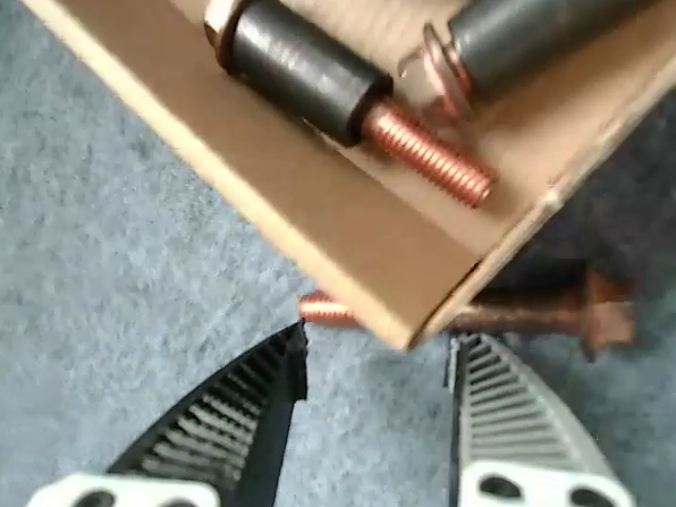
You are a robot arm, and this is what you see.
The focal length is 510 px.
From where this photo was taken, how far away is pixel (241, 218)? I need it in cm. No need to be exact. It's 13cm away.
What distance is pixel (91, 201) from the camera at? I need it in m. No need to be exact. About 0.15m from the camera.
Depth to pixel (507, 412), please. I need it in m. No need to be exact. Its depth is about 0.09m.
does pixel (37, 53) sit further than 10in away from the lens No
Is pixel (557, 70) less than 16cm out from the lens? Yes
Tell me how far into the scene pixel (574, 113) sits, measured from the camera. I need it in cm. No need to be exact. 10cm from the camera.
